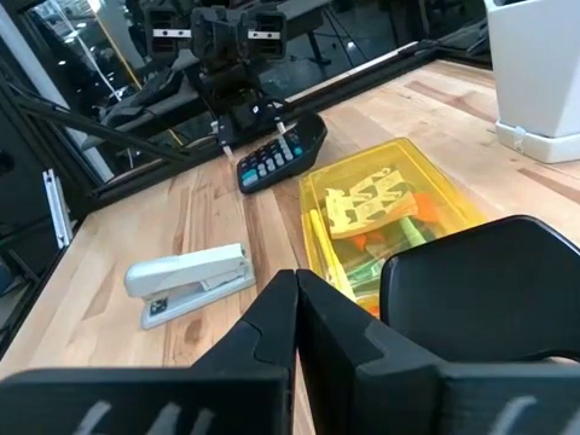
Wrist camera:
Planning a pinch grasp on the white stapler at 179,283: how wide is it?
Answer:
About 54mm.
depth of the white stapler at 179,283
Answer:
About 366mm.
